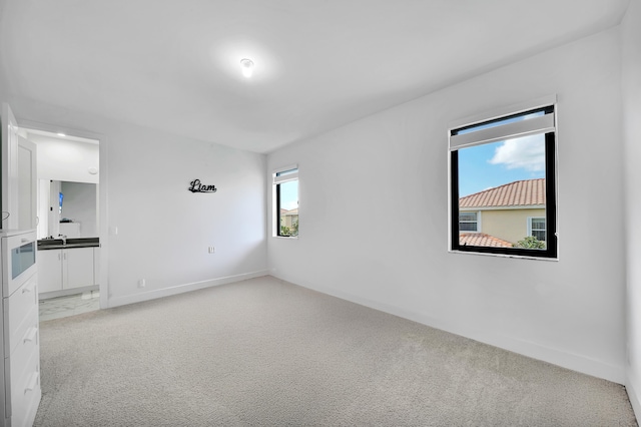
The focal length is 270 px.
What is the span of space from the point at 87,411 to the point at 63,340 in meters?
1.52

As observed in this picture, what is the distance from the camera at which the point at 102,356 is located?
7.97 feet

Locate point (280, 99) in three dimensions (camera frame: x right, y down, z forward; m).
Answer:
(-0.47, -1.35, 3.17)

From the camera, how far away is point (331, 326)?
307 centimetres

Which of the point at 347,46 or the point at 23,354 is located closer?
the point at 23,354

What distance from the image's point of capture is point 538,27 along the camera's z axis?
2002 millimetres

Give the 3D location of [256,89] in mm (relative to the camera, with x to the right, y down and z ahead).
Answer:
(-694, -1349, 2902)

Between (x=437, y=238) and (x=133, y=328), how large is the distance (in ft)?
11.8

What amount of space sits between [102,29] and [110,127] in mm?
2244

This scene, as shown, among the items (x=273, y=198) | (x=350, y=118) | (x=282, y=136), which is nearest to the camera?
(x=350, y=118)

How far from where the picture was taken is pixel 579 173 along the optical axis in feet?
7.04

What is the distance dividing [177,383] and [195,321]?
127cm

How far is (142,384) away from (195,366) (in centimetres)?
38

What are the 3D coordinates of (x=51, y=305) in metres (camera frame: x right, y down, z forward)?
(-3.95, 1.35, 3.91)

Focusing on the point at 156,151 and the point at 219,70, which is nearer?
the point at 219,70

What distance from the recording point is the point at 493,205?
2691 millimetres

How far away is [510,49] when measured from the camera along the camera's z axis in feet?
7.41

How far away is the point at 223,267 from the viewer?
4.97m

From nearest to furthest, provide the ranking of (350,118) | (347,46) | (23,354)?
(23,354) < (347,46) < (350,118)

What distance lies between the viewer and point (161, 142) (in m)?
4.23

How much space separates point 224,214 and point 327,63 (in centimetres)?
345

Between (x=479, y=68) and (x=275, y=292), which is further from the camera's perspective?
(x=275, y=292)

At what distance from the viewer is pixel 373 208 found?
3.67 metres
